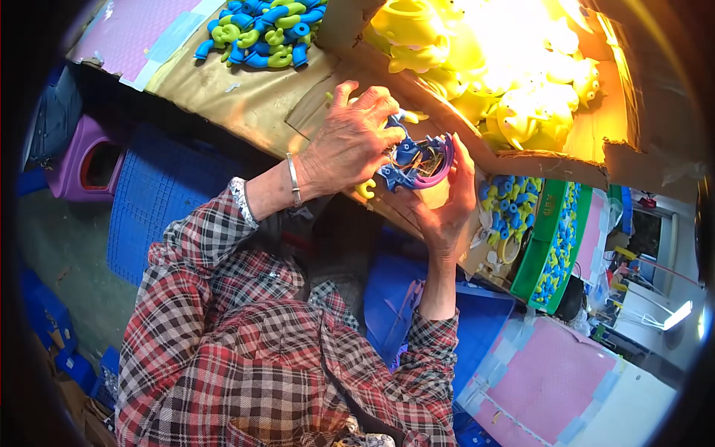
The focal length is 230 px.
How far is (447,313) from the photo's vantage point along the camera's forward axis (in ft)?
1.131

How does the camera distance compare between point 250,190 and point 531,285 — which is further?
point 531,285

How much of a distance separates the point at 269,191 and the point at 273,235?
0.298 m

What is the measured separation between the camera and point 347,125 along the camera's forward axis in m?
0.216

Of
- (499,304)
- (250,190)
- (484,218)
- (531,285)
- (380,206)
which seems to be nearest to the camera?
(250,190)

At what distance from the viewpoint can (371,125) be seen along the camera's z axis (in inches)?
8.63

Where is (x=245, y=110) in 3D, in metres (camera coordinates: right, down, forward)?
(-0.165, -0.167, 0.252)

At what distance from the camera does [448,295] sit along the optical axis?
33.6 cm

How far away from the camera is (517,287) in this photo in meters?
0.526

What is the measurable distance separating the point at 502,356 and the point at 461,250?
0.683m

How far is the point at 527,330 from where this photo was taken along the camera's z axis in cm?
69.7

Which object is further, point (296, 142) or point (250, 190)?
point (296, 142)

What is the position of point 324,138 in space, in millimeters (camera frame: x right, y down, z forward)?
(-43, -99, 227)

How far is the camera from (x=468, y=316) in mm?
810

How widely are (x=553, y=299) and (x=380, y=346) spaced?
69.1 cm

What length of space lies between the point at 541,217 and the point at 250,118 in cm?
73.2

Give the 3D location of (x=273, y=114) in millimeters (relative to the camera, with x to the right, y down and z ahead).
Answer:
(-127, -162, 268)

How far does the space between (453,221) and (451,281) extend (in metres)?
0.111

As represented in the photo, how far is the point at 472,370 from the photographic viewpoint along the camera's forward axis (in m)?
0.713

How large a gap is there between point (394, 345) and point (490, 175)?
0.469 meters

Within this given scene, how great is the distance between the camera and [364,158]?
9.05 inches

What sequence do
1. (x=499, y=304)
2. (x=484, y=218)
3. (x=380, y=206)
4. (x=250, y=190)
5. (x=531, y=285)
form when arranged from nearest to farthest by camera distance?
1. (x=250, y=190)
2. (x=380, y=206)
3. (x=484, y=218)
4. (x=531, y=285)
5. (x=499, y=304)
